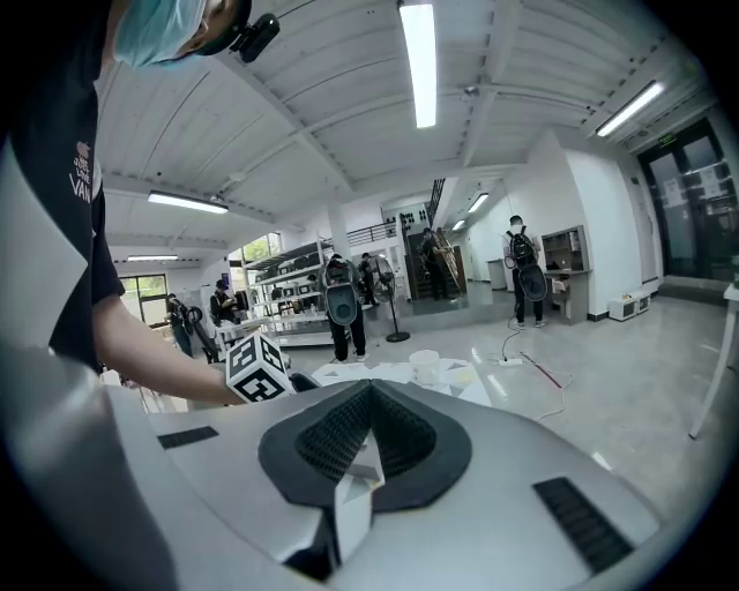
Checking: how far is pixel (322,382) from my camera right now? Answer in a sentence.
Pixel (322,382) sits 65.8 cm from the camera.
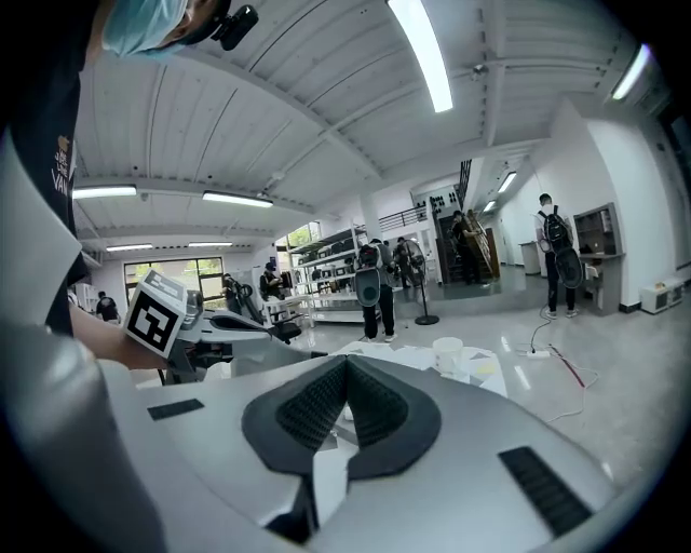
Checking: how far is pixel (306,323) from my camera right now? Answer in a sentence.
Pixel (306,323) sits 373.4 cm from the camera.
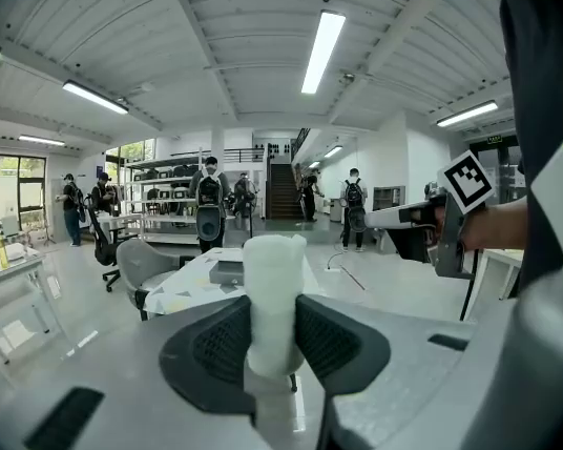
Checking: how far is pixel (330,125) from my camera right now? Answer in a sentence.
Pixel (330,125) sits 310.4 cm from the camera.
